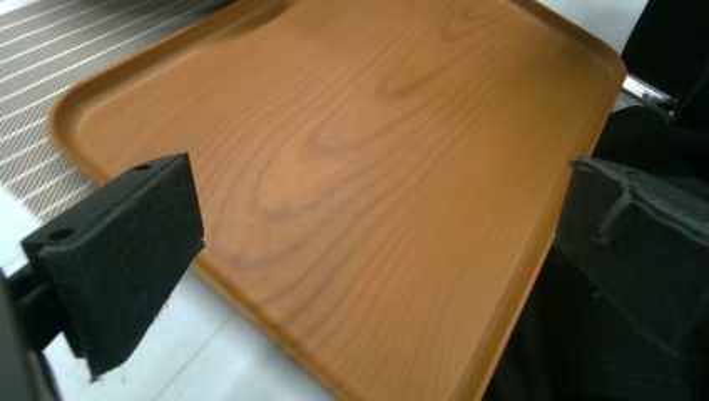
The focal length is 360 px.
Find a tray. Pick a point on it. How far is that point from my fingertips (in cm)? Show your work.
Where the fingertips would meet: pixel (370, 185), depth ~ 10.8 cm
Tray: pixel (382, 122), depth ~ 24.5 cm
Forward = object depth - fingertip depth = 24.5 - 10.8 = 13.7 cm
Right of the fingertips ~ 1.4 cm
Down from the fingertips ~ -4.8 cm
Straight-line distance = sqrt(forward**2 + right**2 + down**2) = sqrt(13.7**2 + 1.4**2 + (-4.8)**2) = 14.6 cm
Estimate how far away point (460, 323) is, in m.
0.190
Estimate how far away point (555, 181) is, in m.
0.253
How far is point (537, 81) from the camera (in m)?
0.302
